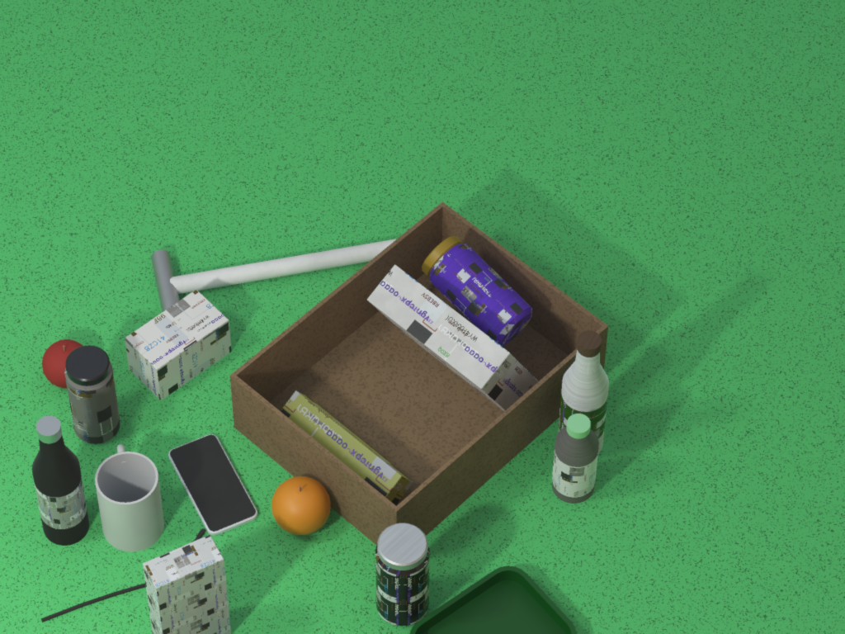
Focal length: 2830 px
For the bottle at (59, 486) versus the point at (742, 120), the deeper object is the point at (742, 120).
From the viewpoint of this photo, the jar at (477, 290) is 12.2 feet away.
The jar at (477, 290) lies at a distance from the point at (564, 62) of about 1.8 feet.
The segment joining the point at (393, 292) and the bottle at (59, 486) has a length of 1.7 feet.
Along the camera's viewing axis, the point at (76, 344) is 12.4 feet out.
